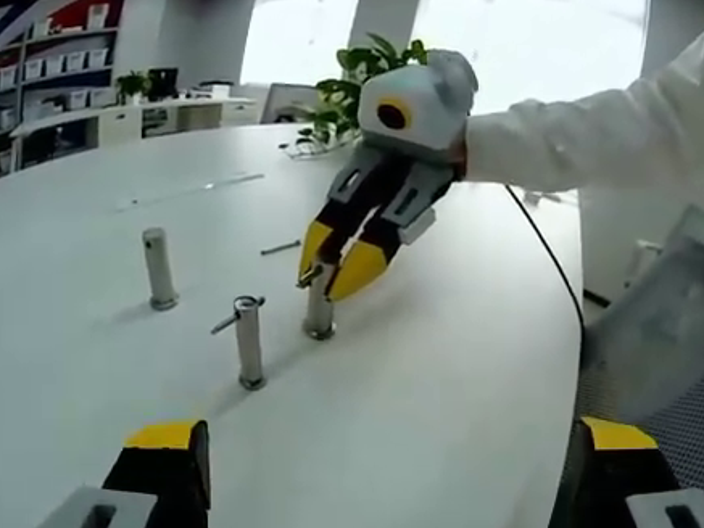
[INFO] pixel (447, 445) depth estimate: 0.19 metres
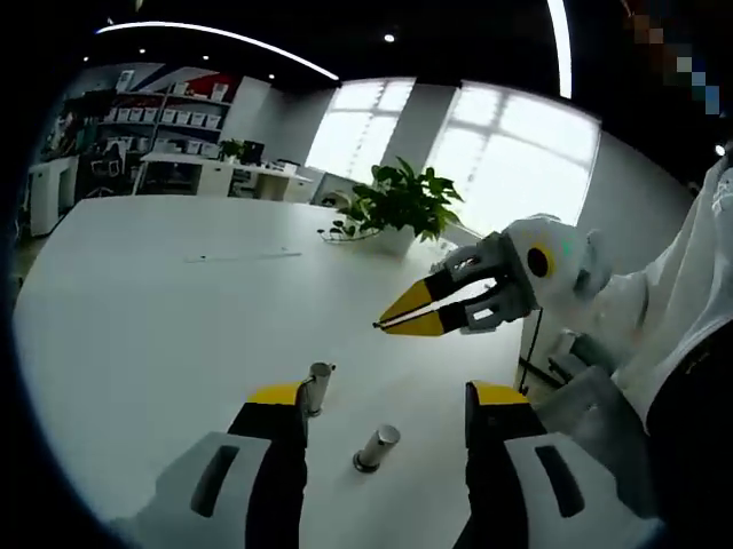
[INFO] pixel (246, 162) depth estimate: 2.84 metres
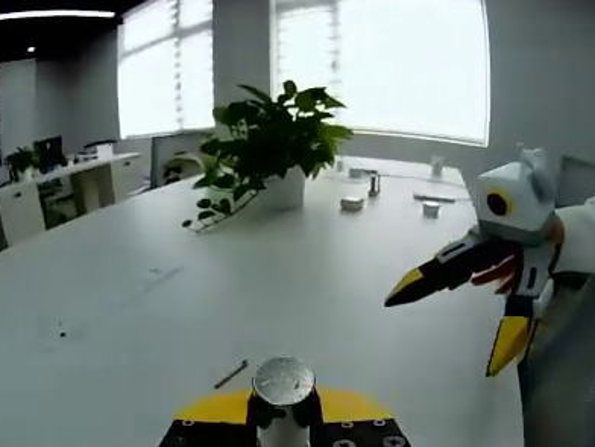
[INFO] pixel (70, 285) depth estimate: 0.50 metres
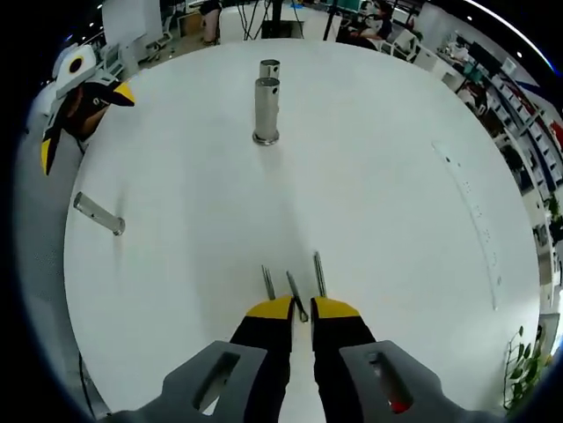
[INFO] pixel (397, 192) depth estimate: 0.17 metres
